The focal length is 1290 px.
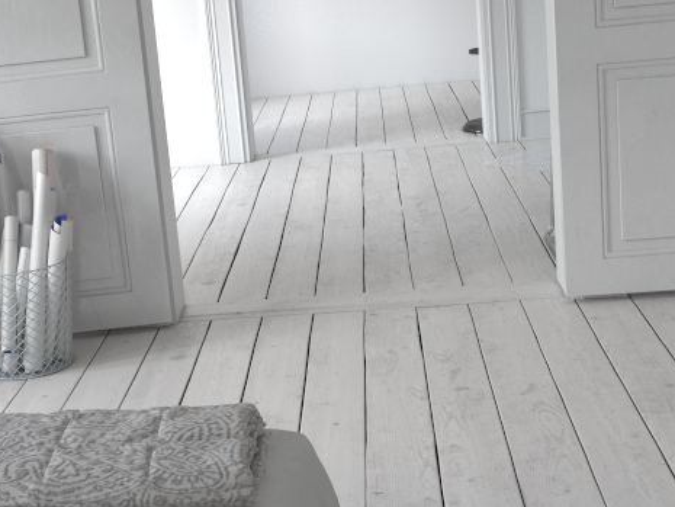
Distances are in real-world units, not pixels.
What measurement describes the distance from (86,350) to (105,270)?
0.28m

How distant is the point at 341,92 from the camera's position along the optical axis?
9.92 meters

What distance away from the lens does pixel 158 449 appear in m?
1.78

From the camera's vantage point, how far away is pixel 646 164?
13.6 feet

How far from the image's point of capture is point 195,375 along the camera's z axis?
3865 mm

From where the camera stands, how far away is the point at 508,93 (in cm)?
720

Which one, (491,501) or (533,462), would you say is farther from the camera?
(533,462)

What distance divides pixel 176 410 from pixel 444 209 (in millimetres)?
3903

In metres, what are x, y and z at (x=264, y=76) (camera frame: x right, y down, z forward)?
(-0.57, -1.38, 9.98)

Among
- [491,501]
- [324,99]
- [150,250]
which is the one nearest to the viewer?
[491,501]

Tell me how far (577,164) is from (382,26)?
5.90 m

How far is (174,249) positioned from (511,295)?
45.7 inches

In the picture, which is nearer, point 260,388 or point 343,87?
point 260,388

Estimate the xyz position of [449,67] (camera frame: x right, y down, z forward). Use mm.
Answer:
(849, -1424, 9941)

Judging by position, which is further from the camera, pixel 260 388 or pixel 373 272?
pixel 373 272

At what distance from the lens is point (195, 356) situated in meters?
4.04

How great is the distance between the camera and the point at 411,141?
7.53 m

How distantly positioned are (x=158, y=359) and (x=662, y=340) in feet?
4.99

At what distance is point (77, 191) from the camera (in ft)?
13.7

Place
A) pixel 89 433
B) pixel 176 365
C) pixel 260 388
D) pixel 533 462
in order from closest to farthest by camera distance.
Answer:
pixel 89 433
pixel 533 462
pixel 260 388
pixel 176 365

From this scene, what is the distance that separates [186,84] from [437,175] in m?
1.63

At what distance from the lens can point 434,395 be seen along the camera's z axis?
3567 millimetres

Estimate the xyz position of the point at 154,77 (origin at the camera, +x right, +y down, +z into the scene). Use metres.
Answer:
(-0.61, -0.59, 4.28)
